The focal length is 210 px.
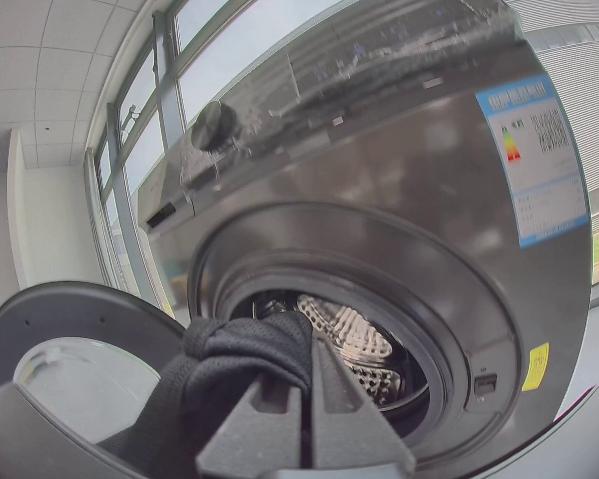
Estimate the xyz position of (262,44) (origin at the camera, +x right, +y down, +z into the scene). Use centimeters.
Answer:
(-20.0, -102.0, 83.7)

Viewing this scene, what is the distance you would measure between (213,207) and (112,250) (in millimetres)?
3633

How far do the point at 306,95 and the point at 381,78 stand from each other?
0.194 ft

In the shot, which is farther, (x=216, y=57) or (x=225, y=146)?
(x=216, y=57)

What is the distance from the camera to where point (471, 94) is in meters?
0.10

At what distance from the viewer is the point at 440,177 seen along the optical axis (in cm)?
12.3

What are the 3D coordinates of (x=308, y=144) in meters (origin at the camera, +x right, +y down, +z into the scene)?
(0.008, -0.076, 0.160)

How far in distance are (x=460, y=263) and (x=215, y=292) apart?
29.1 centimetres

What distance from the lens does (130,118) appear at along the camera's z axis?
62.93 inches

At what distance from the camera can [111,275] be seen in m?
2.52

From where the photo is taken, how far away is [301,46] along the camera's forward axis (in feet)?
0.47

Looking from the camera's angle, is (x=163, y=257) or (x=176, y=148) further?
(x=163, y=257)

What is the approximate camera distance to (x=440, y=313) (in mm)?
151

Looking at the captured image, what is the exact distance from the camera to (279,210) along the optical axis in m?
0.20

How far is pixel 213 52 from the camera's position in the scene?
1.03 m

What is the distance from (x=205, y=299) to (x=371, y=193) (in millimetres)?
287

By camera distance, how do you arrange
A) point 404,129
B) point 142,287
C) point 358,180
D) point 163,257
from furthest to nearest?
point 142,287, point 163,257, point 358,180, point 404,129

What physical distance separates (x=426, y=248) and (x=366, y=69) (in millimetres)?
136

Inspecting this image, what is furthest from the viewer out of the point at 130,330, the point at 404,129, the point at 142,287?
the point at 142,287

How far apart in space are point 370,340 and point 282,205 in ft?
1.51

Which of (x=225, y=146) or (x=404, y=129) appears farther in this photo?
(x=225, y=146)

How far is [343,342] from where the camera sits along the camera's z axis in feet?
1.66

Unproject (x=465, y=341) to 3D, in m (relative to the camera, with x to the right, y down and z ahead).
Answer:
(0.141, 0.091, 0.144)
